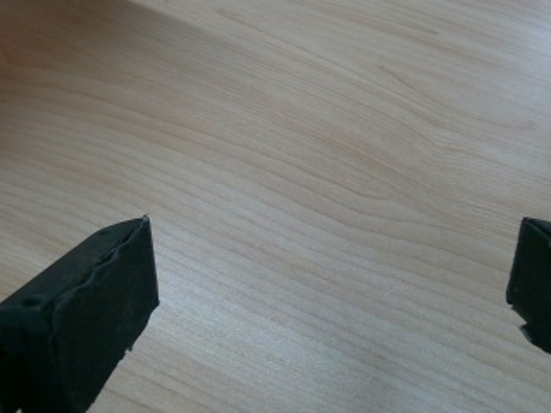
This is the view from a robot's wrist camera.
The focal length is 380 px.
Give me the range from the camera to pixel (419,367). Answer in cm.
13.8 cm.

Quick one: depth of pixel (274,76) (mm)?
220 mm.

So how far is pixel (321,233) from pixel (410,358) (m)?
0.062 m.

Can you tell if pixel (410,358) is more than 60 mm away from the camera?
Yes.

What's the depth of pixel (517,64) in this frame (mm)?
239 mm.

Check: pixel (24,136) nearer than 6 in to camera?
No.

